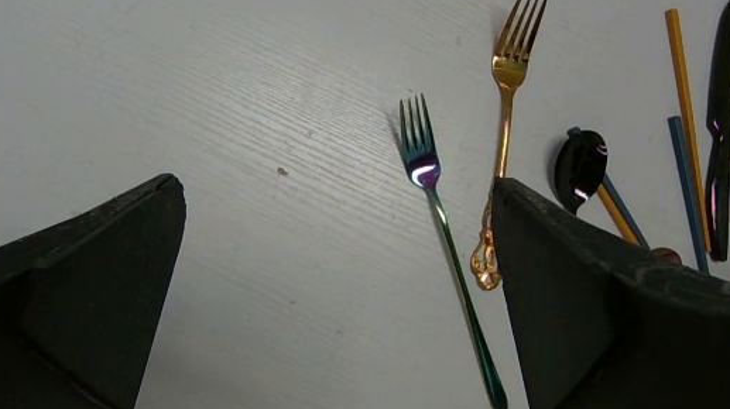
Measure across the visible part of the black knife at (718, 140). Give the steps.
Real size ≈ 20.2 cm
Endpoints: (714, 260), (724, 9)
Apparent size = sqrt((724 - 714)^2 + (260 - 9)^2) = 251 px
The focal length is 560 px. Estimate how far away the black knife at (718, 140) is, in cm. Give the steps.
Depth = focal length * real size / apparent size = 560 * 20.2 / 251 = 45.1 cm
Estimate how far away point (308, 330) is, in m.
0.333
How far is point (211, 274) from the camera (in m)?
0.326
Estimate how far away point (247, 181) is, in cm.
33.9
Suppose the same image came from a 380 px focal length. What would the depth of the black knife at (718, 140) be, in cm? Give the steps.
Depth = focal length * real size / apparent size = 380 * 20.2 / 251 = 30.6 cm
